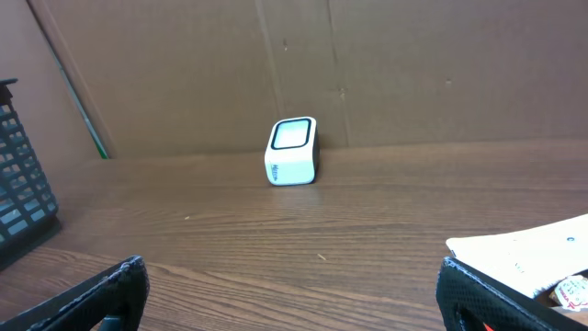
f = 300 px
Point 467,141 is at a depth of 54.9 cm.
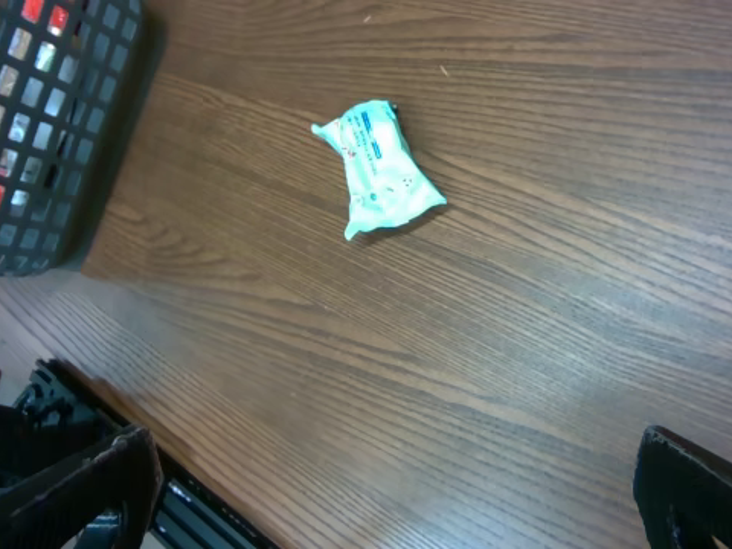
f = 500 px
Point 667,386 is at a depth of 31.6 cm.
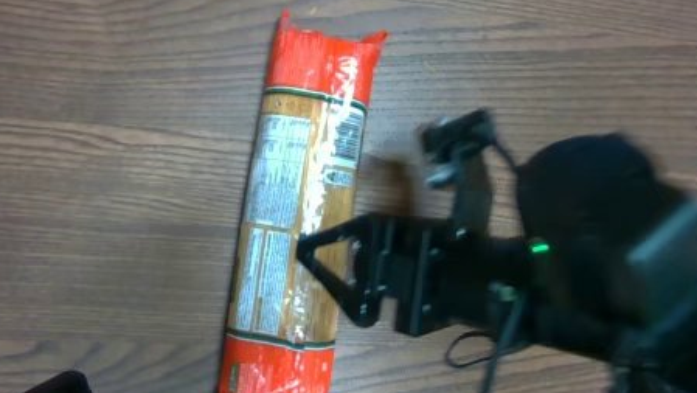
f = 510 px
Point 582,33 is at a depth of 45.1 cm.
